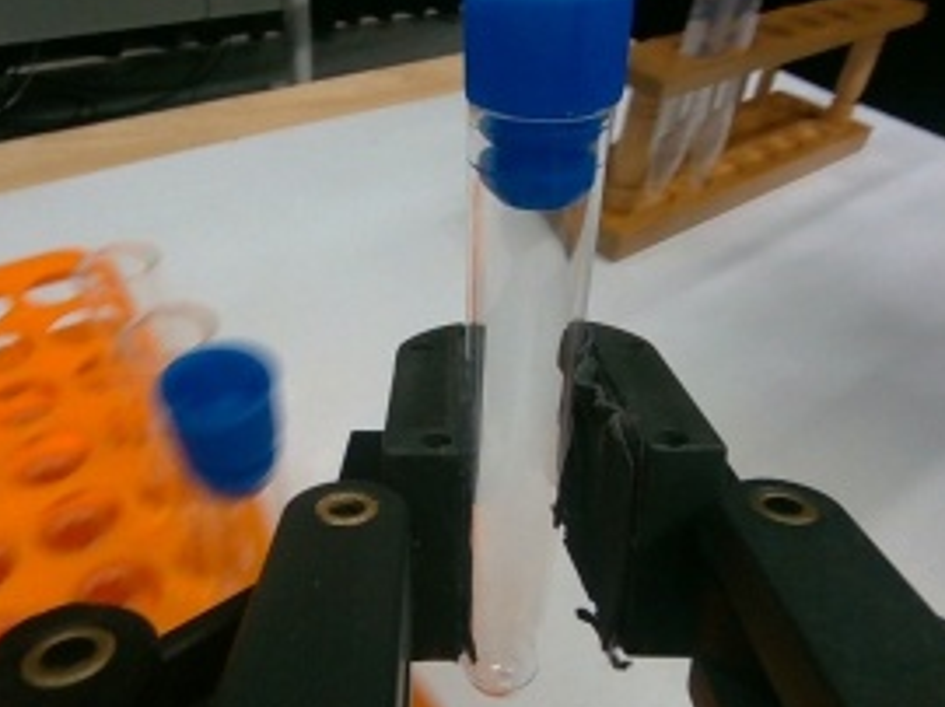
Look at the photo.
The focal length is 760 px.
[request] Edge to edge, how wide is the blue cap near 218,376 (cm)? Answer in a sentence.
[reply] I'd say 1.3 cm.
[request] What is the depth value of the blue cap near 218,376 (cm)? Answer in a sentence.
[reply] I'd say 10.6 cm.
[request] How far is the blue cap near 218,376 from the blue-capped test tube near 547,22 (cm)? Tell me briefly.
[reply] Around 6.9 cm.
